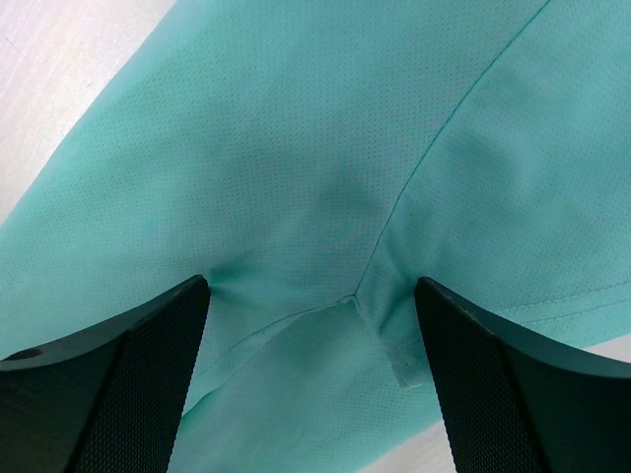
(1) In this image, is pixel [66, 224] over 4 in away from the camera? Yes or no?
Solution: yes
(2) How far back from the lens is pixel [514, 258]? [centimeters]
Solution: 13.4 cm.
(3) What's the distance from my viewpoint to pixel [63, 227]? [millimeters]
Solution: Depth: 138 mm.
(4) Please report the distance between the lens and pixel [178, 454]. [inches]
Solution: I'd estimate 6.5 in.
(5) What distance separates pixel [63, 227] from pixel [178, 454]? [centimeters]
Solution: Close to 10.6 cm.
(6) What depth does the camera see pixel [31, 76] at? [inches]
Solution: 5.3 in or so.
